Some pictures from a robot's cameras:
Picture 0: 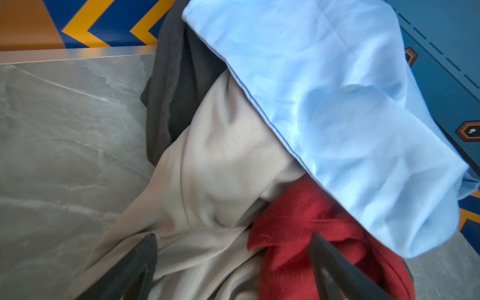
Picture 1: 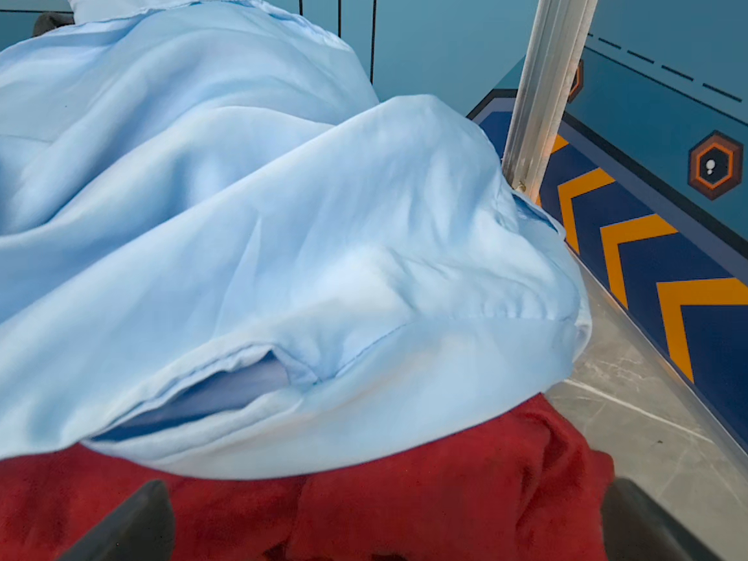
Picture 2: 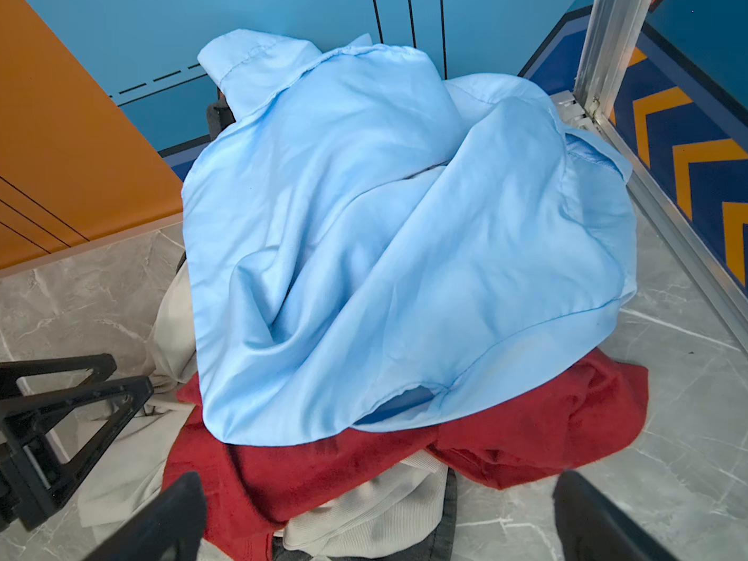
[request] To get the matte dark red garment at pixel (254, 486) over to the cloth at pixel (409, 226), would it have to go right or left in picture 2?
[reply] Right.
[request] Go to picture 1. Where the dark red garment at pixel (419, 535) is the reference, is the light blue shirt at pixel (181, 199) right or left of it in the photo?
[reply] Left.
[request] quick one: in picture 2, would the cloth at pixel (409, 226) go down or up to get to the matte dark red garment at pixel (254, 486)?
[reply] Down.
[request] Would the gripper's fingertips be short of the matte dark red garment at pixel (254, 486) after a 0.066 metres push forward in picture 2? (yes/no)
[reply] Yes.
